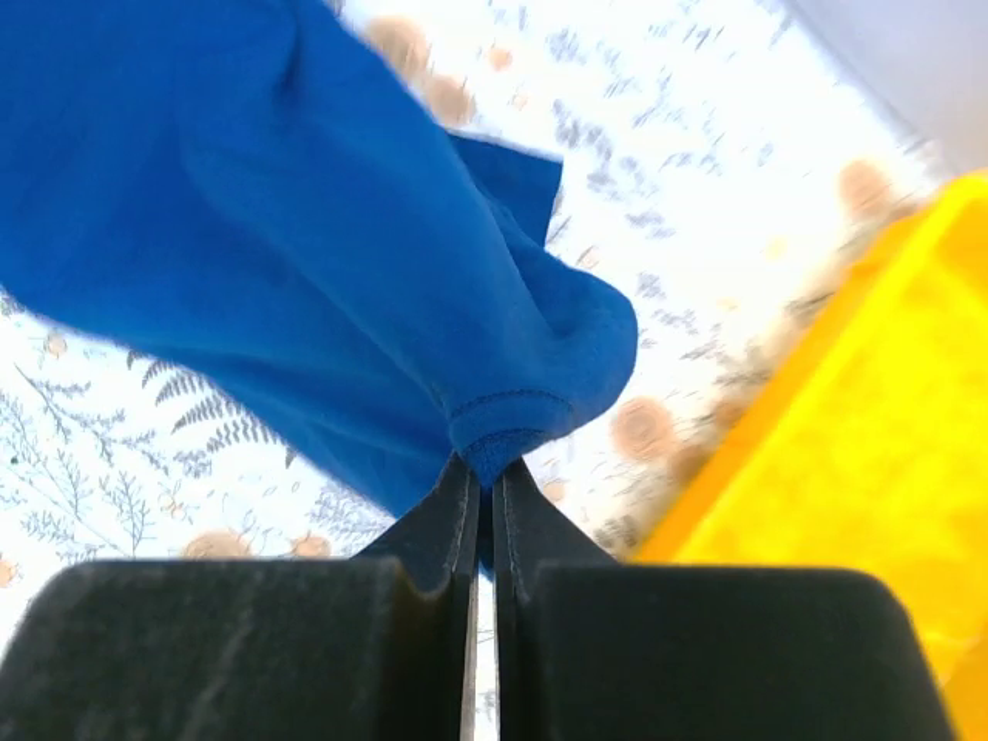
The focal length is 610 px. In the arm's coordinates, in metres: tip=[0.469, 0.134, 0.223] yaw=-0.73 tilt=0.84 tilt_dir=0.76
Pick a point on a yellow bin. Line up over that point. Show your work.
Yellow bin: pixel (852, 466)
Going straight down, the gripper lands at: (459, 395)
Error right in the image ≈ 0.250 m
Error up in the image ≈ -0.045 m
Image right, in the arm's axes = (cos(yaw), sin(yaw)) = (cos(-0.73), sin(-0.73)) = (0.745, -0.667)
Image up, in the arm's axes = (-sin(yaw), cos(yaw)) = (0.667, 0.745)
Move = error right × image right + error up × image up = 0.250 × (0.745, -0.667) + (-0.045) × (0.667, 0.745) = (0.156, -0.200) m
Goal = tip + move = (0.469, 0.134) + (0.156, -0.200) = (0.625, -0.066) m
Length of the move = √(0.156² + (-0.200)²) = 0.254 m
Already lined up (within 0.02 m)? 0.254 ≥ 0.02, so no
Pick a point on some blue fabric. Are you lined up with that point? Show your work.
Blue fabric: pixel (235, 201)
Going straight down, the gripper lands at: (459, 395)
Error right in the image ≈ -0.103 m
Error up in the image ≈ 0.092 m
Image right, in the arm's axes = (cos(yaw), sin(yaw)) = (cos(-0.73), sin(-0.73)) = (0.745, -0.667)
Image up, in the arm's axes = (-sin(yaw), cos(yaw)) = (0.667, 0.745)
Move = error right × image right + error up × image up = -0.103 × (0.745, -0.667) + 0.092 × (0.667, 0.745) = (-0.015, 0.137) m
Goal = tip + move = (0.469, 0.134) + (-0.015, 0.137) = (0.454, 0.271) m
Length of the move = √((-0.015)² + 0.137²) = 0.138 m
Lined up (within 0.02 m)? 0.138 ≥ 0.02, so no
